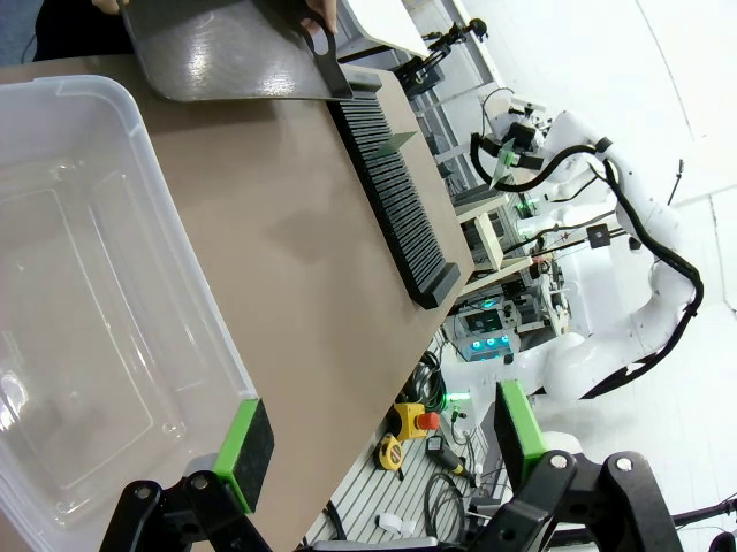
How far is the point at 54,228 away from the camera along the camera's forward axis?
28.2 centimetres

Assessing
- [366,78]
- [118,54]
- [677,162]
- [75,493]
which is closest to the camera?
[75,493]

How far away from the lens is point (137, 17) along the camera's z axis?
0.335 m

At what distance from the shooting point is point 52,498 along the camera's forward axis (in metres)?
0.223

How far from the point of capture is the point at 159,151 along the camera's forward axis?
0.394m

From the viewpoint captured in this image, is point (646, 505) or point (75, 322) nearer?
point (646, 505)

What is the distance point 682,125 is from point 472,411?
3040mm

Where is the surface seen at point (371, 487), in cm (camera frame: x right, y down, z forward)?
(0.6, 40.0, 74.9)

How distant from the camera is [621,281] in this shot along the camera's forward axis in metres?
3.000

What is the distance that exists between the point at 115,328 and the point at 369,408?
0.382 metres

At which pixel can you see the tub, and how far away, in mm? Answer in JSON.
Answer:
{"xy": [92, 309], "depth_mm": 301}

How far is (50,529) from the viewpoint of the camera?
0.209 metres

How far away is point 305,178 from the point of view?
1.978ft

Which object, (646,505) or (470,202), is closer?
(646,505)

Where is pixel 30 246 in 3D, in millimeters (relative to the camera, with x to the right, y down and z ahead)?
(-275, -29, 260)

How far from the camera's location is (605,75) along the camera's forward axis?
2.573 m

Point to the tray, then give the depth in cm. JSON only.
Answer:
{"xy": [229, 52], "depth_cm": 46.0}

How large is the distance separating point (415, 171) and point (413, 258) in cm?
27.5

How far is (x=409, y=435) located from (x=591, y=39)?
319.3 cm
